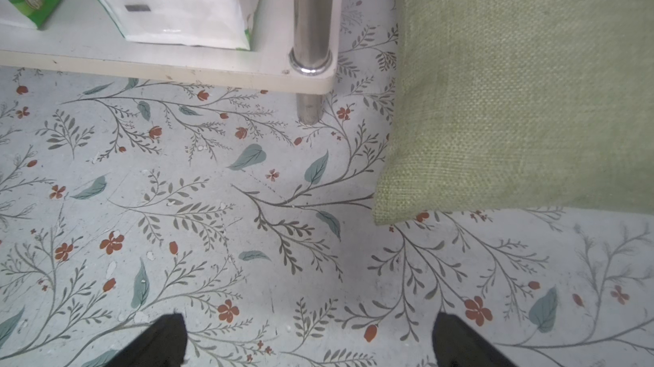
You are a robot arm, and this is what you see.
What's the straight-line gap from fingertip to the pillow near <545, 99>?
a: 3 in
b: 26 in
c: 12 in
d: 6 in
d: 6 in
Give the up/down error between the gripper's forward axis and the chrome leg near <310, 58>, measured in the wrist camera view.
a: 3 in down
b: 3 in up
b: 3 in up
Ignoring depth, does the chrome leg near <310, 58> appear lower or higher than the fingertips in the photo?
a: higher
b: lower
a: higher
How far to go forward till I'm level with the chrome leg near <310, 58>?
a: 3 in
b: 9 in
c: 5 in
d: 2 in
c: 5 in
